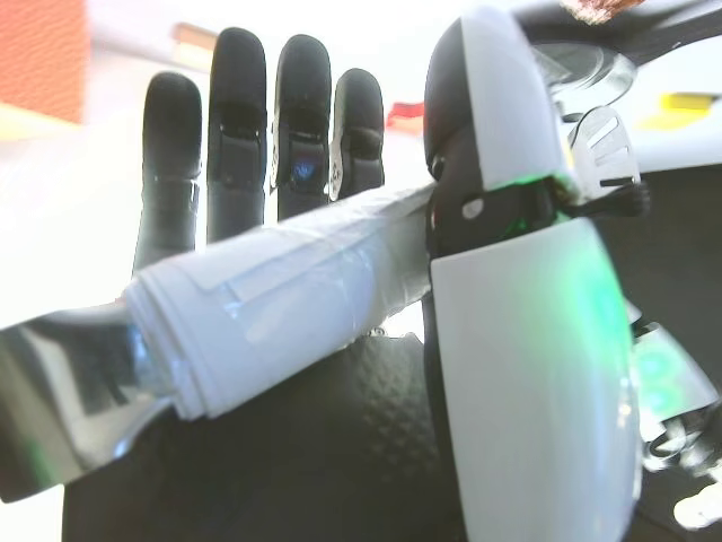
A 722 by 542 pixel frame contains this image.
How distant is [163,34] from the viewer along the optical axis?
269mm

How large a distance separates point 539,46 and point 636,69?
0.325 ft

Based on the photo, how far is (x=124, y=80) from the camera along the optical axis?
0.979 ft

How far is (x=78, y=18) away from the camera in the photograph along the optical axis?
18.6 centimetres

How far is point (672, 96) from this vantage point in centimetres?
31.6

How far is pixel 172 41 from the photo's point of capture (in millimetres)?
279

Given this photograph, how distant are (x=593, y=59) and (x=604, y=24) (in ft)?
0.084

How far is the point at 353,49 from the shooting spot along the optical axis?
294mm

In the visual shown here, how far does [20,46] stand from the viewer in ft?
0.549

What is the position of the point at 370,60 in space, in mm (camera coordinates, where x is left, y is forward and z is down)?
(-7, 309, -202)

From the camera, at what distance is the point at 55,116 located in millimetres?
183

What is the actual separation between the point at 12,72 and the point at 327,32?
20.7 cm

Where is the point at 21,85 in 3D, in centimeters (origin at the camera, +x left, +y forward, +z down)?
(17.5, 17.0, -10.5)

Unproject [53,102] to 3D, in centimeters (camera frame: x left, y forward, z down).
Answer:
(16.7, 18.2, -10.2)

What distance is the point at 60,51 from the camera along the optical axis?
0.595ft
